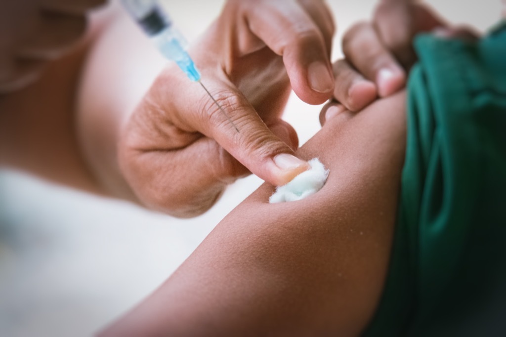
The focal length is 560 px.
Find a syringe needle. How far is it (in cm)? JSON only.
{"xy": [219, 106], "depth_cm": 22.2}
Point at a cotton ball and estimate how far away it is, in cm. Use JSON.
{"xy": [302, 184], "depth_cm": 24.3}
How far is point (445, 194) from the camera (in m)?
0.33
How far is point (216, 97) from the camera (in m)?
0.22
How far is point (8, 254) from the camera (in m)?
0.28
